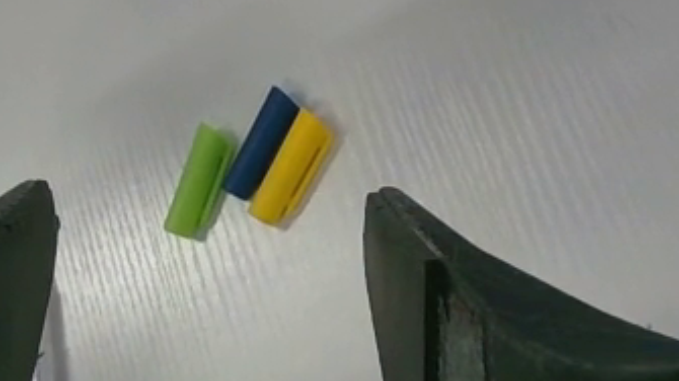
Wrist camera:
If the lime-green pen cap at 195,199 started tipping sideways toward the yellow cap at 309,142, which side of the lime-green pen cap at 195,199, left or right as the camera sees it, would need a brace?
right
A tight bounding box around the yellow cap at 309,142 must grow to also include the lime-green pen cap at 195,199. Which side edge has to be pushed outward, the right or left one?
left
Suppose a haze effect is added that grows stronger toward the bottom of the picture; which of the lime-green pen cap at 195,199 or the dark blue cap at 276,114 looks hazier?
the lime-green pen cap
